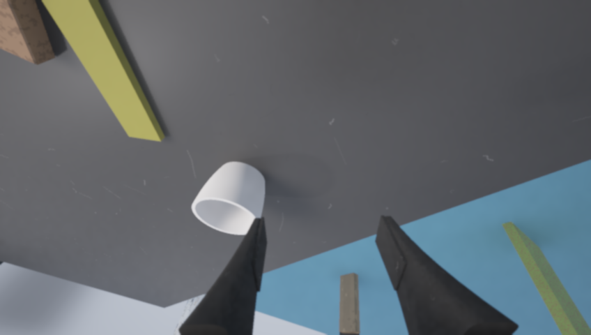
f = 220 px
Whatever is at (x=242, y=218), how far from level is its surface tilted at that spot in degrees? 85°
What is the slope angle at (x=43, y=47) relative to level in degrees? 90°
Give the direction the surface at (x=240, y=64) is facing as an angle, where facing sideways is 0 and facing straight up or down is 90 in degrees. 90°
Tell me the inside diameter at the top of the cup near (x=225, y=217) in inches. 2.0 inches
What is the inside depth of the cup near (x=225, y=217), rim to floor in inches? 1.6 inches
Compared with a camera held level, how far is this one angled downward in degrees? 43°
